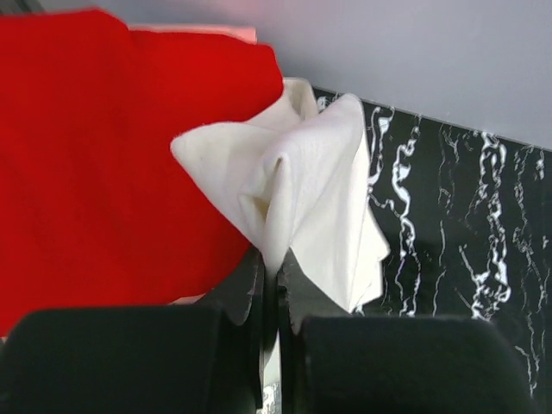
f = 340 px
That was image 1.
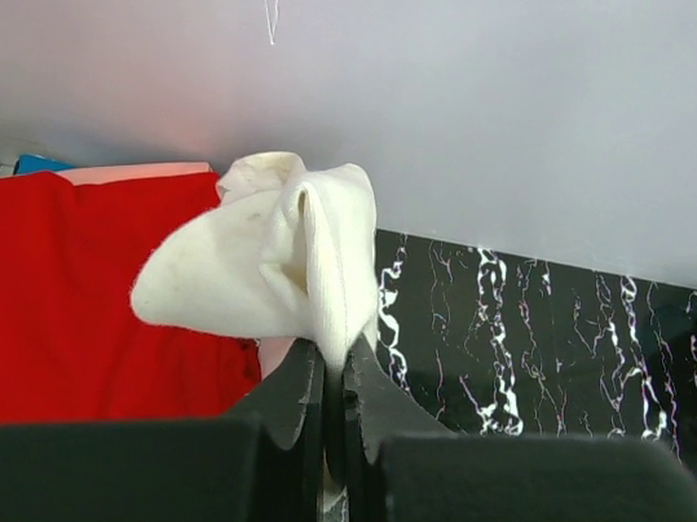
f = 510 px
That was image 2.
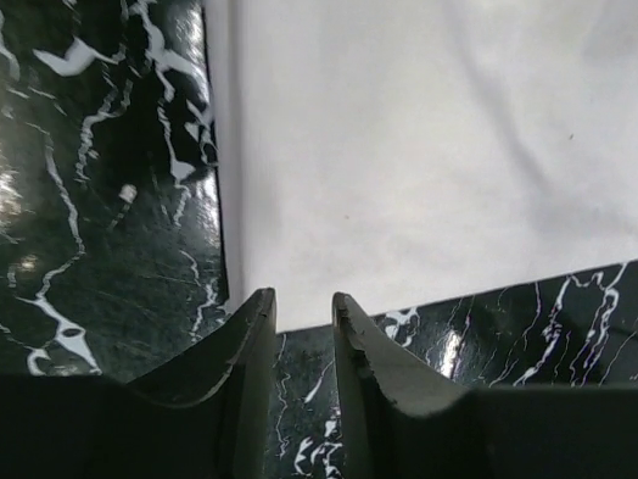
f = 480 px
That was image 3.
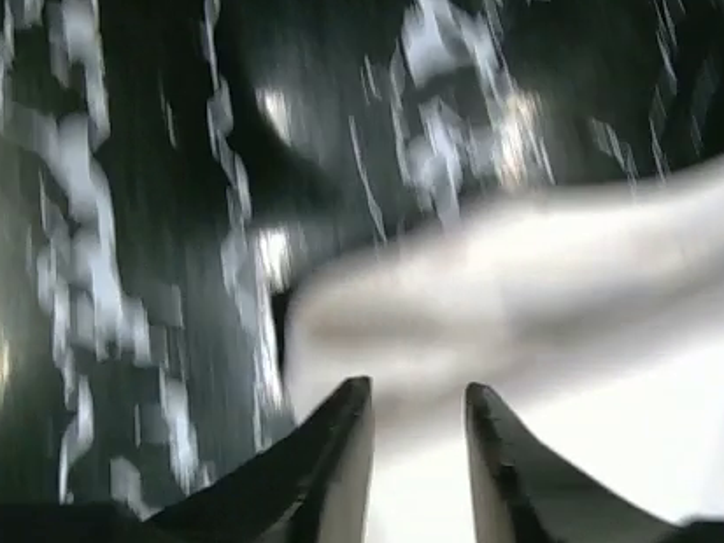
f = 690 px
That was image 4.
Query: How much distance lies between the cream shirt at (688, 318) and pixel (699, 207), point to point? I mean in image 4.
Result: 3.9 centimetres
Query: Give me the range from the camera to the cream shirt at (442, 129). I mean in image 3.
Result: 20.7 centimetres
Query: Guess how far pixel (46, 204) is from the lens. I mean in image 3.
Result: 16.3 centimetres
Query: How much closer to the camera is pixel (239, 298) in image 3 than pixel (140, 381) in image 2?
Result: 13.7 centimetres
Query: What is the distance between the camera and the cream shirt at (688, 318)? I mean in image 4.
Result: 23.2 centimetres
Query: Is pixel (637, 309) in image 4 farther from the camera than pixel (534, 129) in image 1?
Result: no
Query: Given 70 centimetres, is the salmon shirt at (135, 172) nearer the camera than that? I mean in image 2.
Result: yes
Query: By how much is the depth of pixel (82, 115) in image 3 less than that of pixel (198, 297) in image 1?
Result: 7.5 centimetres
